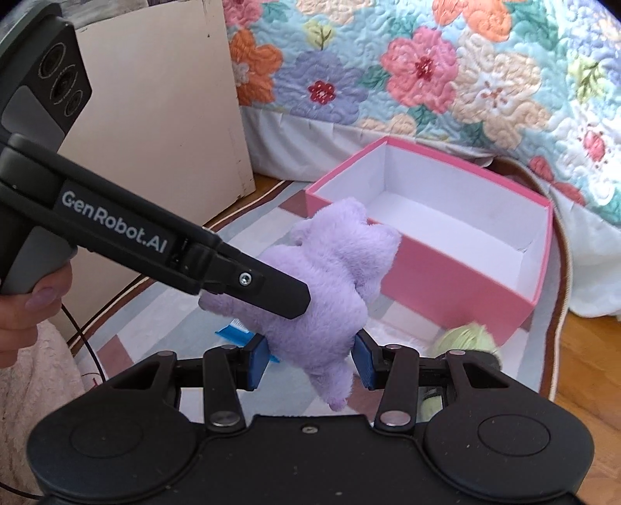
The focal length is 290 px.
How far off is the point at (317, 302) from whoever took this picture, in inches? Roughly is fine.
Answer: 5 inches, roughly.
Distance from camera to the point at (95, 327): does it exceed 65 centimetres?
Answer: no
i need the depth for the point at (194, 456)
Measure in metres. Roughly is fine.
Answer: Its depth is about 0.04 metres.
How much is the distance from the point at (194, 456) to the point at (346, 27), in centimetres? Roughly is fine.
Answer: Somewhere around 55 centimetres.
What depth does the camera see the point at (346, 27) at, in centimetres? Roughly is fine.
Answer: 36 centimetres.
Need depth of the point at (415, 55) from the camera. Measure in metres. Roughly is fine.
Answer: Close to 0.35 metres.
